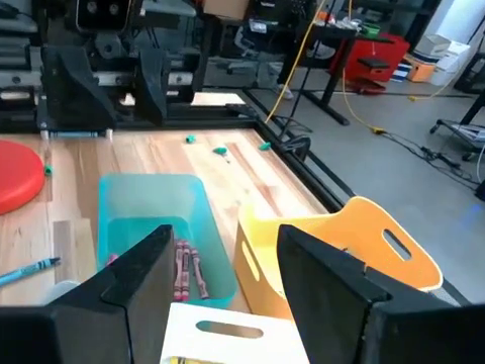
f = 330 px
How far forward of the tool tip is the orange bin at 354,229, along the tool axis in cm? -> ~29.2 centimetres
Still short of the blue crayon at 4,279 after the jaws advance 30 centimetres straight ahead? Answer yes or no. -> no
Please tell me how far I should go up or down in the gripper's own frame to center on the blue crayon at 4,279. Measure in cm. -> down by 15.6 centimetres
The teal bin at 148,201: nearer than 17 centimetres to the end effector's fingertips? Answer yes or no. -> no
